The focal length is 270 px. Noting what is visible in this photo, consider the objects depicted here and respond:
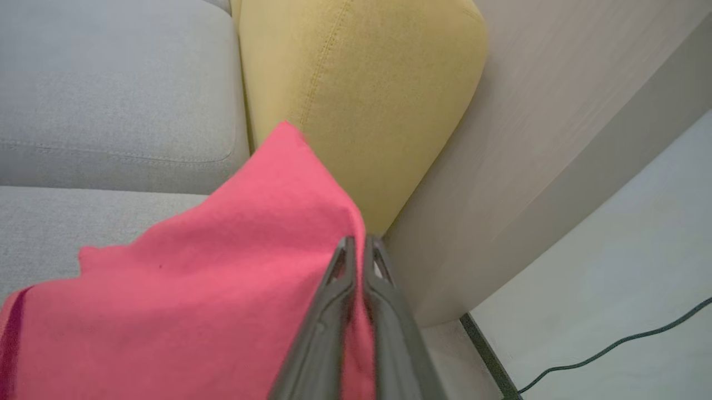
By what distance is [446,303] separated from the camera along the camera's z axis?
2.150 feet

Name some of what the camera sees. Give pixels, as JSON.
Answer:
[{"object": "dark cable", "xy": [611, 347]}]

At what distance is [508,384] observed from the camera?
0.691 metres

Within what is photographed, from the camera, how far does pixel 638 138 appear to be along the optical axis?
38.4 cm

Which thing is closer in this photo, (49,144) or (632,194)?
(49,144)

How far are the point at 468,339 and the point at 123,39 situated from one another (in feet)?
3.687

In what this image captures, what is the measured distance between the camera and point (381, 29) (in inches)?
13.28

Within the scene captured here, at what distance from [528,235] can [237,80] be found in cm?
78.3

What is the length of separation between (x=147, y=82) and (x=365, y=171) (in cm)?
42.3

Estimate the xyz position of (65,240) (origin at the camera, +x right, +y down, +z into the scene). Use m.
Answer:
(-0.252, 0.016, 0.227)

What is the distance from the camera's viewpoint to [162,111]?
0.442 m

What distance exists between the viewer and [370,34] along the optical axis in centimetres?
33.7

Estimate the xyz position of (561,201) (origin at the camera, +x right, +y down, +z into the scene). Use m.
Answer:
(0.343, -0.034, 0.451)

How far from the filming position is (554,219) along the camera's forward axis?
0.495 metres

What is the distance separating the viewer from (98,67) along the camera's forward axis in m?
0.448

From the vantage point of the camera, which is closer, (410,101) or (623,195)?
(410,101)

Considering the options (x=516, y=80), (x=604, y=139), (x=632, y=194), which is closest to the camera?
(x=604, y=139)

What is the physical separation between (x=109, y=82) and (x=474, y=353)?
1.009 m
